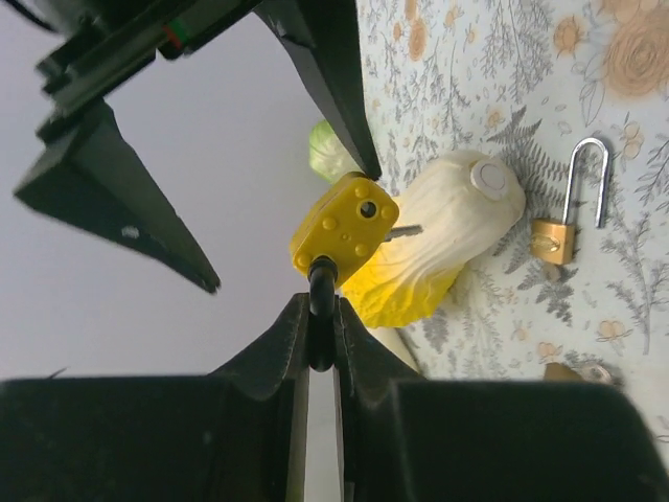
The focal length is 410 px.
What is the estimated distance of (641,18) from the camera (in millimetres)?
208

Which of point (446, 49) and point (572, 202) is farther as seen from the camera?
point (446, 49)

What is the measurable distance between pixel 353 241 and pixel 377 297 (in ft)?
0.778

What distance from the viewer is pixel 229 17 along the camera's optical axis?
0.416ft

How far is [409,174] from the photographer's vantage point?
48.5 cm

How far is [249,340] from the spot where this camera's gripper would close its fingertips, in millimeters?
518

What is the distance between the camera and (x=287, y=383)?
73 mm

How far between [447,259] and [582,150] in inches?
4.55

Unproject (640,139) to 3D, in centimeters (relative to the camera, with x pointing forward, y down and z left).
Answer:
(21.4, -6.1, -16.6)

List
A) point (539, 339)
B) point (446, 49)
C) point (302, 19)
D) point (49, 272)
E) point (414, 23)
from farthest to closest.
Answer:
1. point (49, 272)
2. point (414, 23)
3. point (446, 49)
4. point (539, 339)
5. point (302, 19)

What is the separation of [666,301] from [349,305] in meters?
0.186

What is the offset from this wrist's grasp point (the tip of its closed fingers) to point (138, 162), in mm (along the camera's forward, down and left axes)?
(39, -61, 85)

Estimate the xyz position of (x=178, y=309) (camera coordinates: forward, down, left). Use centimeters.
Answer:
(61.7, 8.2, 22.3)

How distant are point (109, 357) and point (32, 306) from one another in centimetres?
12.4

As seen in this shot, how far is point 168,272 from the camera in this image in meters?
0.613

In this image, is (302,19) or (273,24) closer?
(302,19)

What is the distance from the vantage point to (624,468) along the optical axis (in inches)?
1.16

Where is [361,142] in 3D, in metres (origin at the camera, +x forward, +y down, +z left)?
(0.163, -0.045, -0.014)

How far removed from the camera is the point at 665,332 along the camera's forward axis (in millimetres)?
211

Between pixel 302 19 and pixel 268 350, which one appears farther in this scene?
pixel 302 19

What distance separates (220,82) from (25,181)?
0.564 m

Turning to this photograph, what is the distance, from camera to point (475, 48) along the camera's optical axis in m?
0.339

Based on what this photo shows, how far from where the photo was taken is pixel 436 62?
1.311 ft

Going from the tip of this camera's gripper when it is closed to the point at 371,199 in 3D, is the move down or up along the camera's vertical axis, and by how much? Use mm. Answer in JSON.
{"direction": "up", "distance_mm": 39}

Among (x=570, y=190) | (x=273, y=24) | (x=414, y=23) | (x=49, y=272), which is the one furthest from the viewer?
(x=49, y=272)

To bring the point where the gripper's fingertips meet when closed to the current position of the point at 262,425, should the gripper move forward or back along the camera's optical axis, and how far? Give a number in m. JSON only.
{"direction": "back", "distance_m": 0.102}

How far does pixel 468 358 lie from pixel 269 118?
1.537 ft
